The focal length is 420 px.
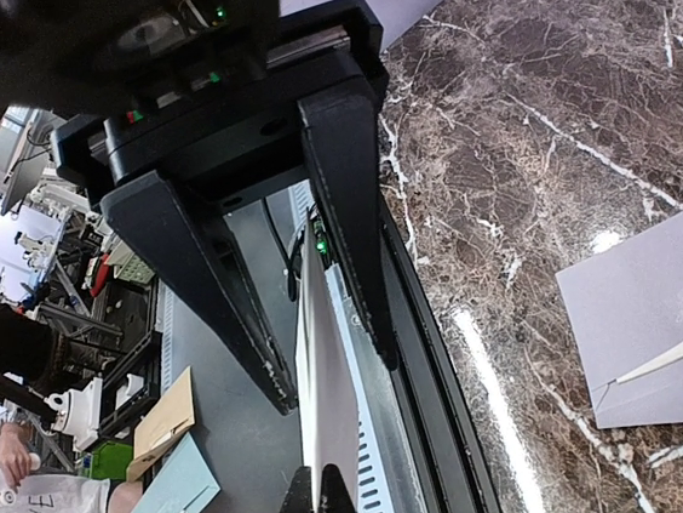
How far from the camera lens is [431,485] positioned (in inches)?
11.32

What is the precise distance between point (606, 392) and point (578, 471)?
5.6 cm

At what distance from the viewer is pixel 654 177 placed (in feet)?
0.851

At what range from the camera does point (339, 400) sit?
0.117 metres

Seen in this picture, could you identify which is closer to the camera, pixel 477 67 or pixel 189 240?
pixel 189 240

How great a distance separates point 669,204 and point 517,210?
5.22 inches

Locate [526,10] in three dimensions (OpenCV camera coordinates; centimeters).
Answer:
(23.0, -30.1, 41.6)

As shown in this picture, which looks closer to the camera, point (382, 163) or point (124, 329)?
point (382, 163)

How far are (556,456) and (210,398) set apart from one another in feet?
1.473

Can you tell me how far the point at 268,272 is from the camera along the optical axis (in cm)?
55.5

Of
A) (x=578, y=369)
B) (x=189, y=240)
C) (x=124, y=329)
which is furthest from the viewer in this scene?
(x=124, y=329)

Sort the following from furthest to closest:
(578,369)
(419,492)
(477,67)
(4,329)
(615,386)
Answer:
(4,329) → (477,67) → (419,492) → (578,369) → (615,386)

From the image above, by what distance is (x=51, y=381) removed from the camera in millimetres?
2019

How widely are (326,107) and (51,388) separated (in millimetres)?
2764

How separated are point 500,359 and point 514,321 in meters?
0.031

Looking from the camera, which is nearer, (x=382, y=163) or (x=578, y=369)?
(x=578, y=369)

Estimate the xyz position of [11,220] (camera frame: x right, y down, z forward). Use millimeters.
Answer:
(-3124, -377, 3069)

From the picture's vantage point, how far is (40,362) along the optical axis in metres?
1.982

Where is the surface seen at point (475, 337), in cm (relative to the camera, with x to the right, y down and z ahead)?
(10.9, 6.5, 32.3)

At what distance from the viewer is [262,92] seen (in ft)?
0.311

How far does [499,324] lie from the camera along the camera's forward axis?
1.027 feet

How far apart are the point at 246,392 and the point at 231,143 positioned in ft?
1.444

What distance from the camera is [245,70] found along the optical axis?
0.094 metres
